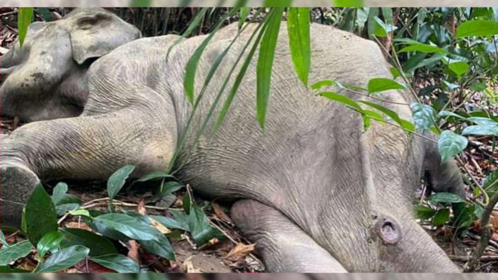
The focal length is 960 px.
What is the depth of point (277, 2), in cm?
199.9
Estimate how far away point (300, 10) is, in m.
2.134
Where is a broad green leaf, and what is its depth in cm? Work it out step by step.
Position in the image: (267, 64)
Endpoints: (259, 125), (274, 8)
Apparent size = sqrt((274 - 259)^2 + (125 - 8)^2) = 118 px
Real size: about 26.3 cm
Depth = focal length * real size / apparent size = 960 * 26.3 / 118 = 214.0 cm
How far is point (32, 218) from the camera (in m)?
3.067
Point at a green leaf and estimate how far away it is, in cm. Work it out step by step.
Position in the image: (240, 74)
Endpoints: (213, 134), (266, 17)
Apparent size = sqrt((266 - 213)^2 + (134 - 17)^2) = 128 px
Real size: about 28.6 cm
Depth = focal length * real size / apparent size = 960 * 28.6 / 128 = 214.5 cm
